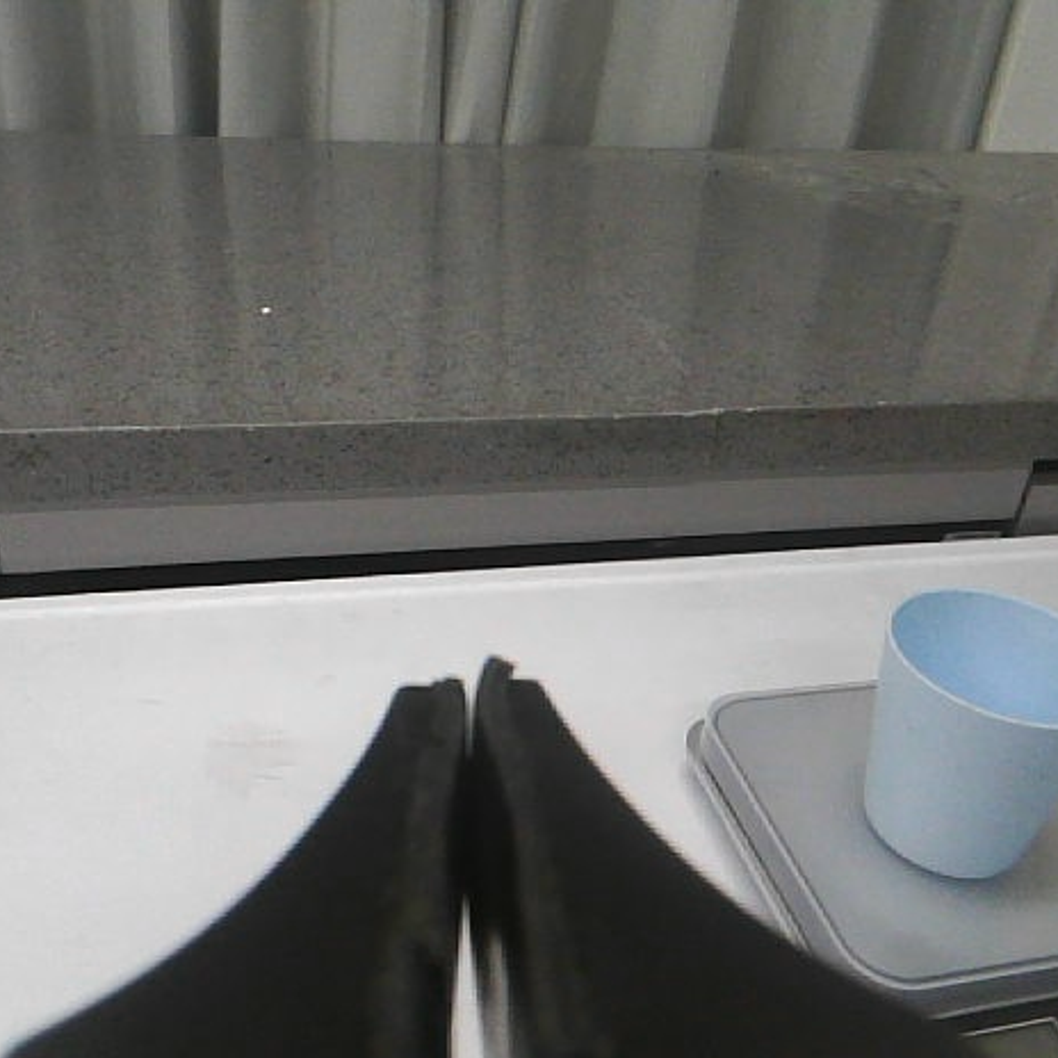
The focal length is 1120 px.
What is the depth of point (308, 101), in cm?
110.6
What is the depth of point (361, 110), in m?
1.100
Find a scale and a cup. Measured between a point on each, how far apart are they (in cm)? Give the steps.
Scale: at (1054, 963), depth ≈ 37.3 cm
Cup: at (958, 787), depth ≈ 37.1 cm
Offset across the image ≈ 6.7 cm
Depth offset = 37.3 − 37.1 = 0.2 cm
Distance = √(offset across the image² + depth offset²) = √(6.7² + 0.2²) = 6.7 cm
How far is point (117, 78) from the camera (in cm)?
105.7
